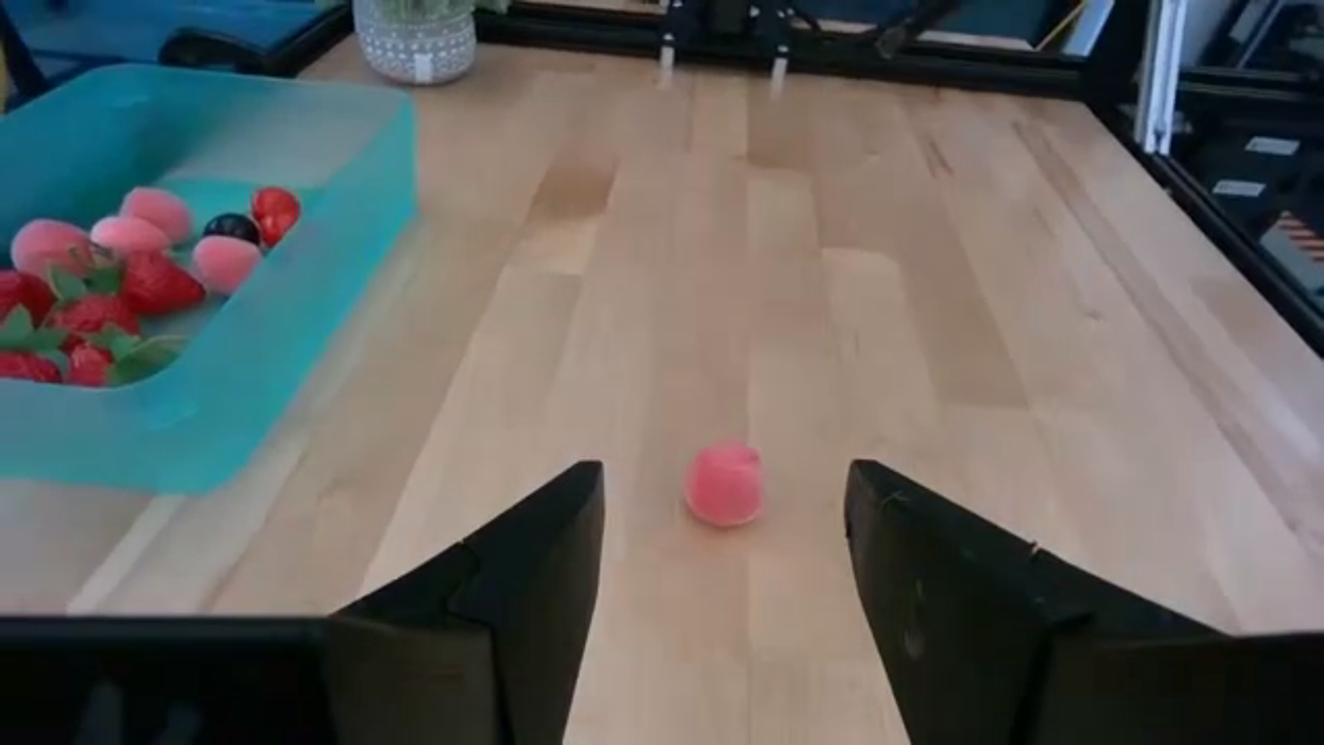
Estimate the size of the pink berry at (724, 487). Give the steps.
Real size ≈ 3.2 cm
Edge pixels: (724, 443), (724, 526)
Size in the image = 526 - 443 = 83 px
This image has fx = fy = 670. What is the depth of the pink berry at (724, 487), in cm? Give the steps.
Distance from the camera = focal length * real size / size in the image = 670 * 3.2 / 83 = 25.8 cm
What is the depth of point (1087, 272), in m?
0.426
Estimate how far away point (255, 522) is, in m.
0.255
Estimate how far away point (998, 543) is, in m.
0.075
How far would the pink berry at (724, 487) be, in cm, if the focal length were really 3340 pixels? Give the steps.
Distance from the camera = focal length * real size / size in the image = 3340 * 3.2 / 83 = 128.8 cm
